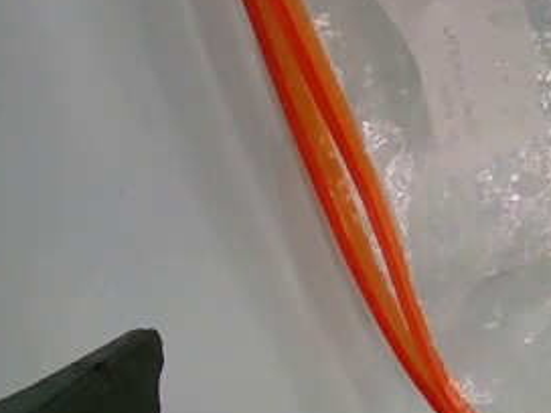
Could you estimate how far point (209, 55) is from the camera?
Roughly 11.3 in.
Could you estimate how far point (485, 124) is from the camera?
Roughly 12.5 in.
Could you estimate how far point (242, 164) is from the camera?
Roughly 11.7 in.
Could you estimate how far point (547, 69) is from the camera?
Roughly 12.5 in.
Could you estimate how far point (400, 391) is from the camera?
Roughly 13.1 in.
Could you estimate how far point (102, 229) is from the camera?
Roughly 11.4 in.
